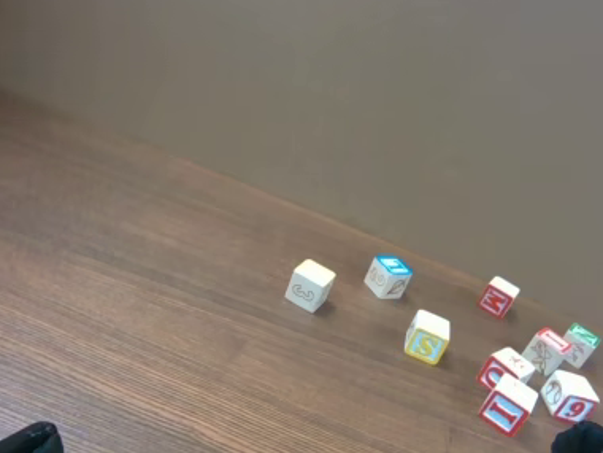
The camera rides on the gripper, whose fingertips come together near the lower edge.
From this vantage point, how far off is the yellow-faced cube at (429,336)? ~43.2 centimeters.
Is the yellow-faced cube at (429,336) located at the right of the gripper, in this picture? Yes.
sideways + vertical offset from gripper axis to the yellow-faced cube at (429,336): Right 9.2 centimeters and down 17.0 centimeters.
